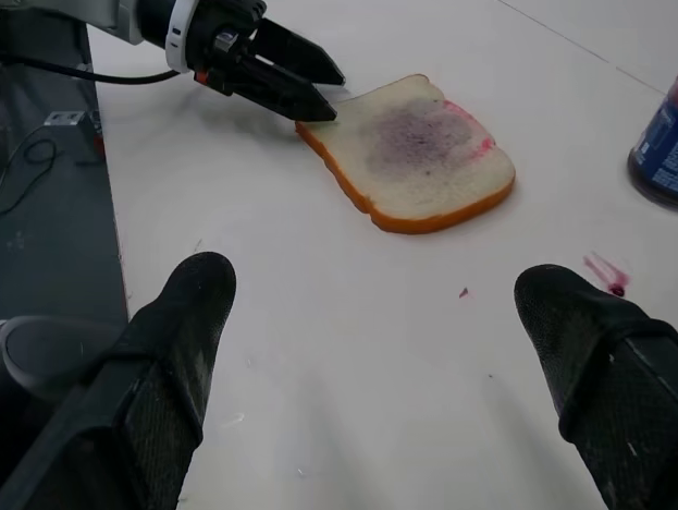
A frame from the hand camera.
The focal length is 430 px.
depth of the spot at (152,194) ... 28.6cm.
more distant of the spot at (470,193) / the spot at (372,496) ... The spot at (470,193).
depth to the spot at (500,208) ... 25.6cm.
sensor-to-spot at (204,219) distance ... 26.8cm.
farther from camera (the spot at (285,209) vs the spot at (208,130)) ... The spot at (208,130).
